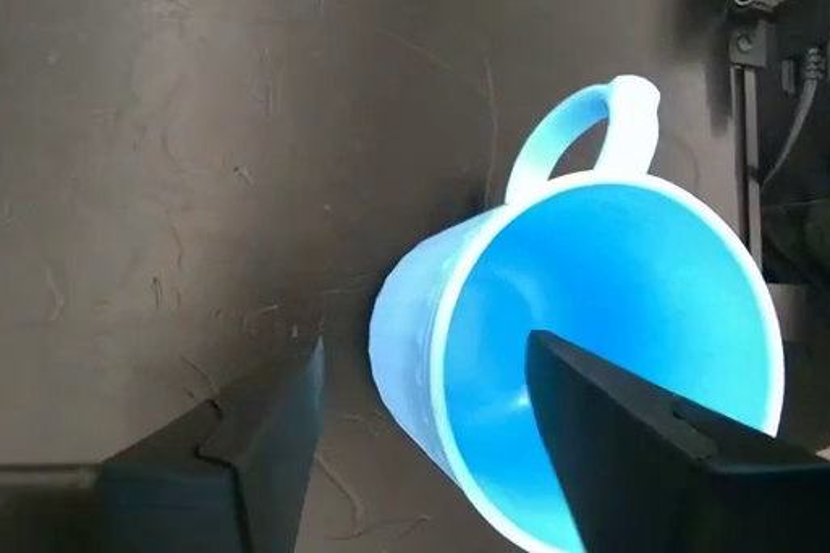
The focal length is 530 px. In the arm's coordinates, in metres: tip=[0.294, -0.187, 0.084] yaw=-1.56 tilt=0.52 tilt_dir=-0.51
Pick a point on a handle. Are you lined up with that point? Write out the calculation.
Handle: at (622, 101)
Where the gripper would land: (428, 358)
Gap right in the image ≈ 0.056 m
Gap up in the image ≈ 0.064 m
Image right, in the arm's axes = (cos(yaw), sin(yaw)) = (cos(-1.56), sin(-1.56)) = (0.011, -1.000)
Image up, in the arm's axes = (-sin(yaw), cos(yaw)) = (1.000, 0.011)
Move = gap right * image right + gap up * image up = 0.056 * (0.011, -1.000) + 0.064 * (1.000, 0.011) = (0.065, -0.055) m
Goal = tip + move = (0.294, -0.187) + (0.065, -0.055) = (0.359, -0.242) m
Length of the move = sqrt(0.065^2 + (-0.055)^2) = 0.085 m
Lined up (within 0.02 m)? 0.085 >= 0.02, so no
